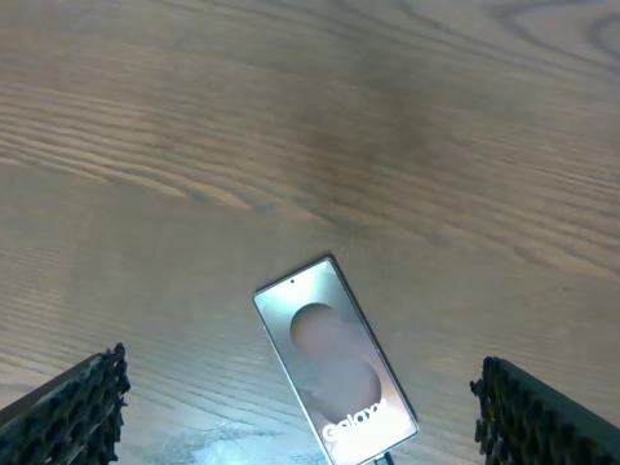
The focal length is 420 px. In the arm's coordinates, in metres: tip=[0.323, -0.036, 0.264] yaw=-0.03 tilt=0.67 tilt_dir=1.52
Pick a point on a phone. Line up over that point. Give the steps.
Phone: pixel (357, 408)
Spot straight below the gripper: (301, 338)
Gap right in the image ≈ 0.048 m
Gap up in the image ≈ -0.057 m
Image right, in the arm's axes = (cos(yaw), sin(yaw)) = (cos(-0.03), sin(-0.03)) = (1.000, -0.030)
Image up, in the arm's axes = (-sin(yaw), cos(yaw)) = (0.030, 1.000)
Move = gap right * image right + gap up * image up = 0.048 * (1.000, -0.030) + (-0.057) * (0.030, 1.000) = (0.046, -0.058) m
New position = tip + move = (0.323, -0.036) + (0.046, -0.058) = (0.369, -0.094) m
Distance to move = sqrt(0.046^2 + (-0.058)^2) = 0.074 m
Lined up to begin with (within 0.02 m)? 0.074 >= 0.02, so no
